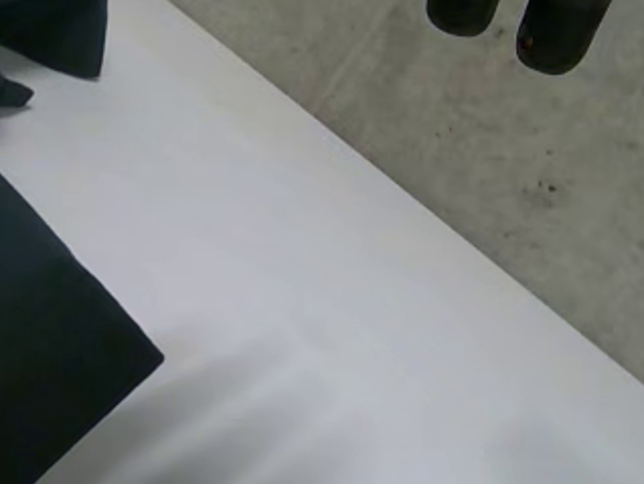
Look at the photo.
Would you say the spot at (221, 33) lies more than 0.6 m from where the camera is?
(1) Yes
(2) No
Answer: (1) Yes
